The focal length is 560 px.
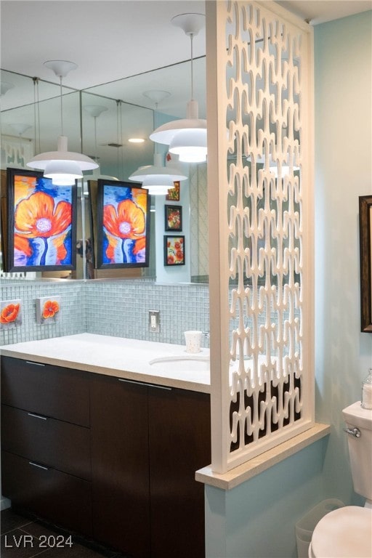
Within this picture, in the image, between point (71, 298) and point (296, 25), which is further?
point (71, 298)

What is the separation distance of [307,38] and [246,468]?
187cm

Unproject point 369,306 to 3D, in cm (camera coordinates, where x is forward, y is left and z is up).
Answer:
(245, -80, -12)

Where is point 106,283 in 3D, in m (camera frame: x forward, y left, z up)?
(3.66, 0.52, -0.03)

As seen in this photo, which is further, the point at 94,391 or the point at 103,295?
the point at 103,295

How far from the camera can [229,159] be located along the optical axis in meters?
2.81

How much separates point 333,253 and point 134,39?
51.6 inches

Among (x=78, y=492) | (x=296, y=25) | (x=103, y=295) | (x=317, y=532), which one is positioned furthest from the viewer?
(x=103, y=295)

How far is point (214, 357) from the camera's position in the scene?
205 cm

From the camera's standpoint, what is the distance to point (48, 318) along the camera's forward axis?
11.7 ft

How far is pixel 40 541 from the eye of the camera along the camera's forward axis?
2896mm

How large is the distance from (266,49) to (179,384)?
1406 mm

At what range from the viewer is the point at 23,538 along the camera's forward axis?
292 cm

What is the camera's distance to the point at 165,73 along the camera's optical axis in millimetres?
2947

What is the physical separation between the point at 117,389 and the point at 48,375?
53 cm

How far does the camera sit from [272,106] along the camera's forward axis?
230 centimetres

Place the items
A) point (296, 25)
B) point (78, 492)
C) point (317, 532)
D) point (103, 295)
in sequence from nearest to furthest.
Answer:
point (317, 532) < point (296, 25) < point (78, 492) < point (103, 295)

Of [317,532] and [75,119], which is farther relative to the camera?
[75,119]

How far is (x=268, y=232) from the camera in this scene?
229 cm

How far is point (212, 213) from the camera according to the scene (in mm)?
2027

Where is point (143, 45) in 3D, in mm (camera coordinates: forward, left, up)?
(2582, 195, 1074)

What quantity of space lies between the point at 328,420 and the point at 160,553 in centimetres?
97

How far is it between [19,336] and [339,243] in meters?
1.99
